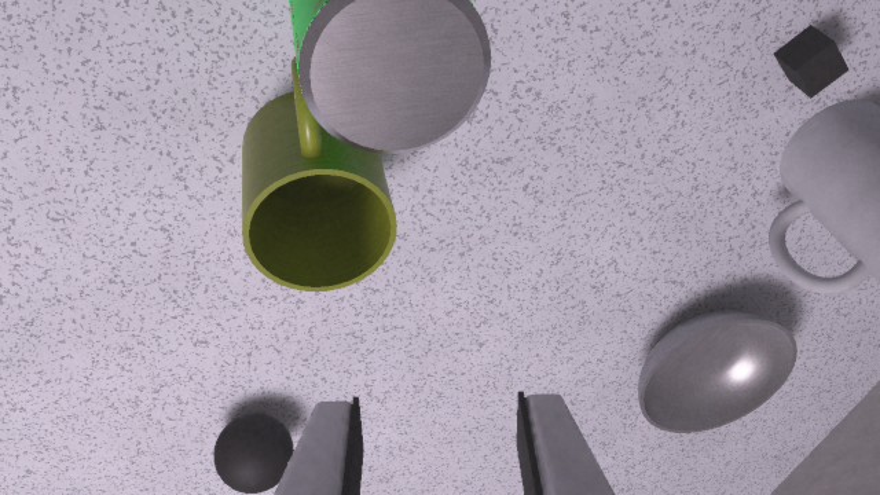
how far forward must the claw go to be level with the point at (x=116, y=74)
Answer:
10.5 inches
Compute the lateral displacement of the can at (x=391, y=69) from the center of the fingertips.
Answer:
0.6 inches left
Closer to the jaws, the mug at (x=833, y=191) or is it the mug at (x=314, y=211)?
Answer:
the mug at (x=314, y=211)
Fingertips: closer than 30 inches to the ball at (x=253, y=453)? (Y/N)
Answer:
Y
